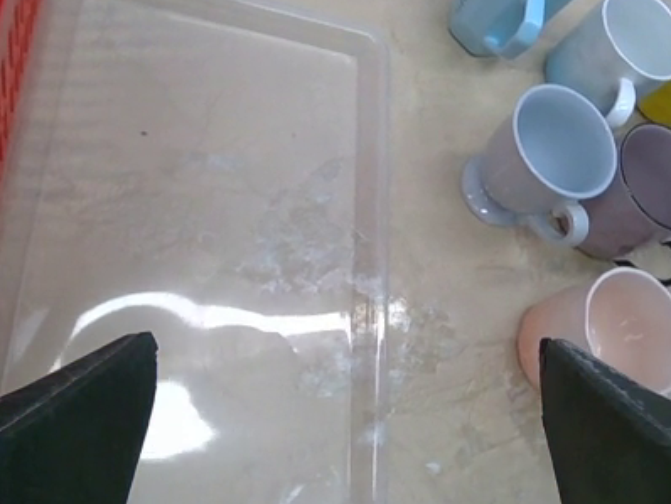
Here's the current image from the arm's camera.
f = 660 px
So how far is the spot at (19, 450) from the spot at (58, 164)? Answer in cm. 36.4 centimeters
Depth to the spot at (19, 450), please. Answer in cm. 9.4 centimeters
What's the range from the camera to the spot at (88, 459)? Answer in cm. 11.6 centimeters
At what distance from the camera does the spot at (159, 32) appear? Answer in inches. 18.7 inches
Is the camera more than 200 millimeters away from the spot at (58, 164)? yes
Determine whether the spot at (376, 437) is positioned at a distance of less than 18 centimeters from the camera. no
